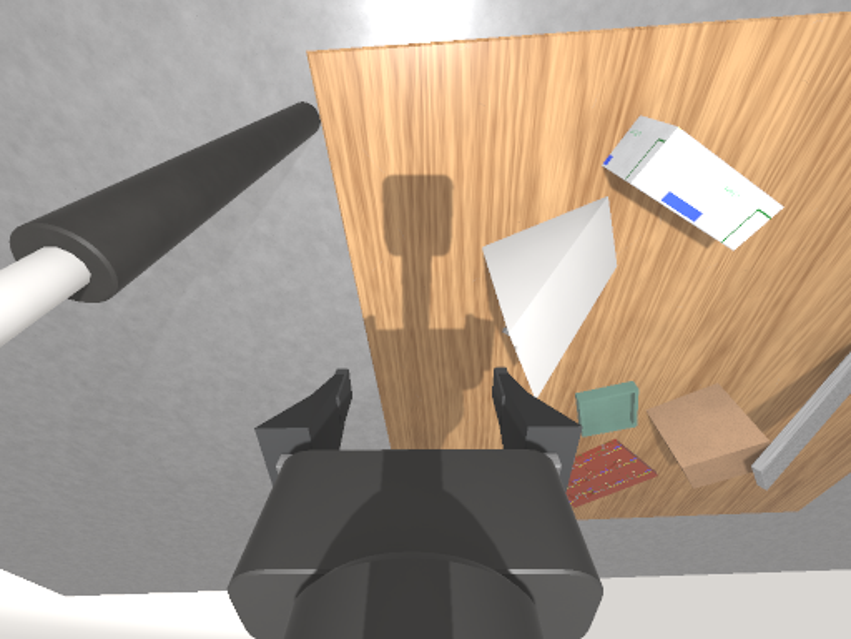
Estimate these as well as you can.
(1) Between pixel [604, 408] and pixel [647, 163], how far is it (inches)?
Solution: 14.6 inches
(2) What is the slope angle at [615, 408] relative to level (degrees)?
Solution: 1 degree
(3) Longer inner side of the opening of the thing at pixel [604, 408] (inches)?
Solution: 3.2 inches
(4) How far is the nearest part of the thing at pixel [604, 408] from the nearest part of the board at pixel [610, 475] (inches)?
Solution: 1.9 inches
